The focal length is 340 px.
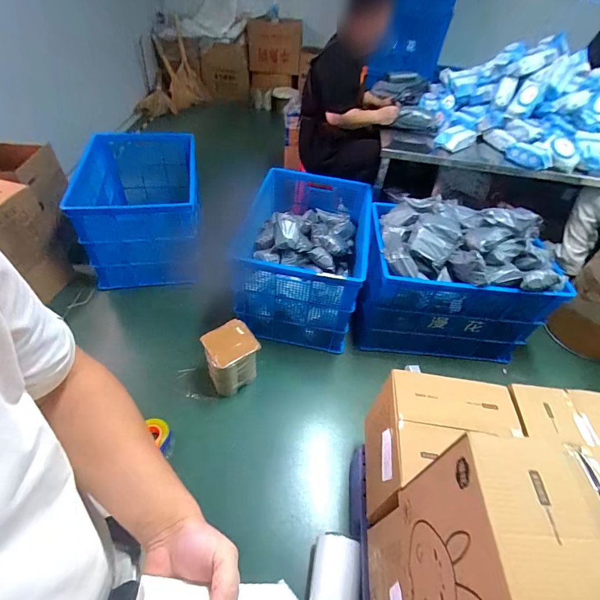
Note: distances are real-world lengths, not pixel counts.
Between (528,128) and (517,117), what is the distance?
67mm

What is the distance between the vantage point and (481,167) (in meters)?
1.630

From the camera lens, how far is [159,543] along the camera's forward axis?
1.094 ft

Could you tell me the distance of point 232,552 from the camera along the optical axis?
31.8 centimetres

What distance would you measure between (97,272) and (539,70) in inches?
83.50

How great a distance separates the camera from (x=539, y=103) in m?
1.422

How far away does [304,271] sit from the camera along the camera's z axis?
4.417 ft

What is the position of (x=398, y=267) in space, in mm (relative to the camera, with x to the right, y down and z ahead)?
(394, -130, 1370)

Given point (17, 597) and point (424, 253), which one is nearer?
point (17, 597)

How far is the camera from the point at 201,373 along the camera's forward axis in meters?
1.557

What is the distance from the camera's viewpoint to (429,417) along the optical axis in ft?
3.111

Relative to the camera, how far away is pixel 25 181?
1450 mm

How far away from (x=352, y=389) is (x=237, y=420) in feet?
1.771

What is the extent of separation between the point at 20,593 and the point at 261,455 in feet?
4.136

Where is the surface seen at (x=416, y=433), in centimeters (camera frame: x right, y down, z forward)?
(31.7, 36.1, 93.4)

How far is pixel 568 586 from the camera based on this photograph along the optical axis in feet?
1.372

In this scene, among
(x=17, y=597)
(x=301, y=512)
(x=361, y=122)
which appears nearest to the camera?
(x=17, y=597)

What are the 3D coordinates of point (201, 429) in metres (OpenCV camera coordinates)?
(-0.422, 0.554, 1.477)

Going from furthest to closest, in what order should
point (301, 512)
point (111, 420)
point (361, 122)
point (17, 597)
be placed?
point (361, 122), point (301, 512), point (111, 420), point (17, 597)

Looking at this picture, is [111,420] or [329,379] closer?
[111,420]

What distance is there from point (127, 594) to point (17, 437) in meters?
0.325

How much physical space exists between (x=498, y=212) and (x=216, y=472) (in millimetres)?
1524

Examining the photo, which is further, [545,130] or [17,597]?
[545,130]
